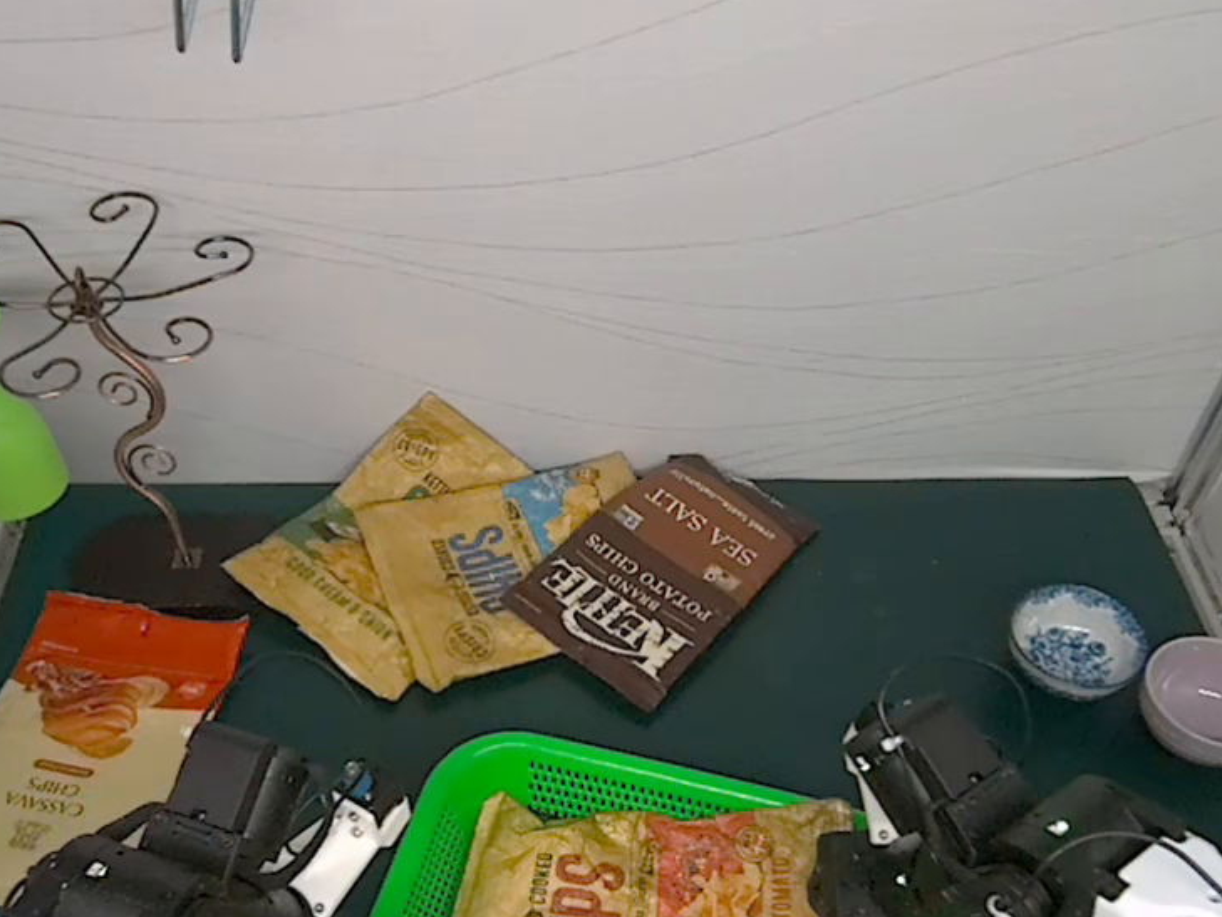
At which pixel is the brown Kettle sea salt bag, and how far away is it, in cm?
(651, 587), 113.4 cm
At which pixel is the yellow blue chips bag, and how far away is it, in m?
(408, 600), 1.116 m
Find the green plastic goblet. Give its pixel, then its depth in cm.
(15, 473), 97.9 cm
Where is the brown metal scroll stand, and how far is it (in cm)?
(128, 555), 116.5 cm
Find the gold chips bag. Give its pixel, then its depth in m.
(428, 476), 1.233 m
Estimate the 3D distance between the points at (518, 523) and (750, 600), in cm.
23.5
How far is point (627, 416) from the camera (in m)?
1.23
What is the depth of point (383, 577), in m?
1.13
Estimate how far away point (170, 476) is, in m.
1.07
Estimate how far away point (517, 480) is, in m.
1.24
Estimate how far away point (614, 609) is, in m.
1.11
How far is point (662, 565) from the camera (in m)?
1.16
